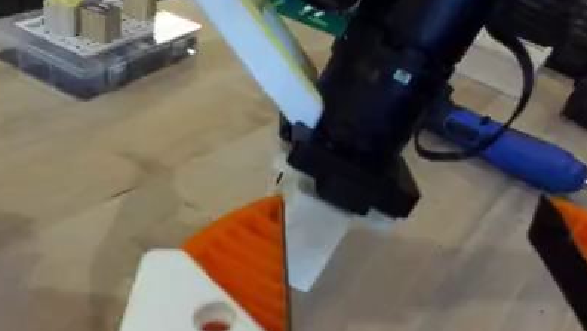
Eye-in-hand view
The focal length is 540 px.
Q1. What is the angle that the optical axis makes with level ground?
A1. 33°

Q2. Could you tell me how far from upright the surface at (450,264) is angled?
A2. 90°

